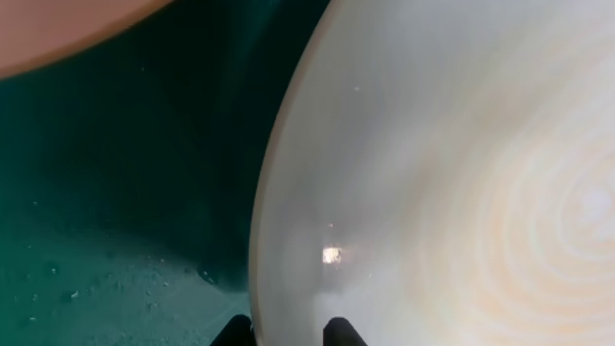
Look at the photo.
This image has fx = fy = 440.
Question: What distance is pixel 354,152 from the camera at?
Answer: ~0.094 m

Question: What is the depth value of pixel 186,8?
Answer: ~0.081 m

Question: Depth reading at pixel 349,233?
Answer: ~0.101 m

Question: Which is farther away in this picture, pixel 404,221 or pixel 77,27?
Answer: pixel 404,221

Question: Distance from pixel 77,27 to pixel 349,233?
Answer: ~0.068 m

Question: Depth reading at pixel 159,307?
Answer: ~0.102 m

